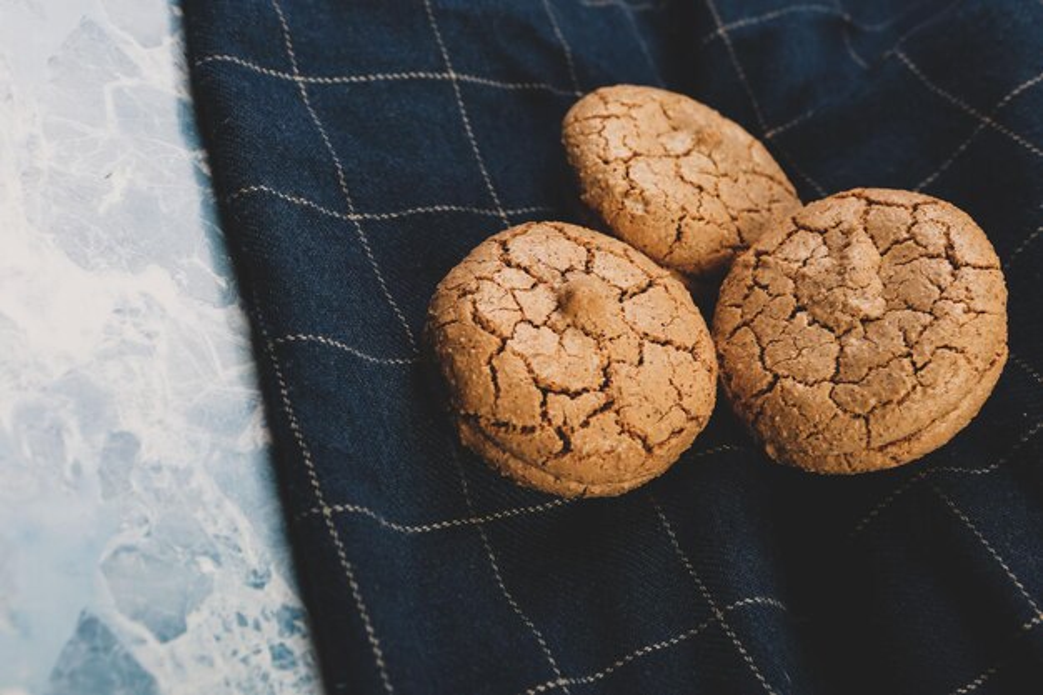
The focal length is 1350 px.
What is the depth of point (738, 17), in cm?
35.0
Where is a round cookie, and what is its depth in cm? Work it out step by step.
Position in the image: (863, 332)
Edges: (743, 419), (987, 239)
Size in the image = sqrt((987 - 743)**2 + (419 - 239)**2) = 303 px
True size ~ 6.0 cm
Depth = focal length * true size / size in the image = 1350 * 6.0 / 303 = 26.7 cm
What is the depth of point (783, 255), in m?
0.280
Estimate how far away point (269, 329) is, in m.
0.261
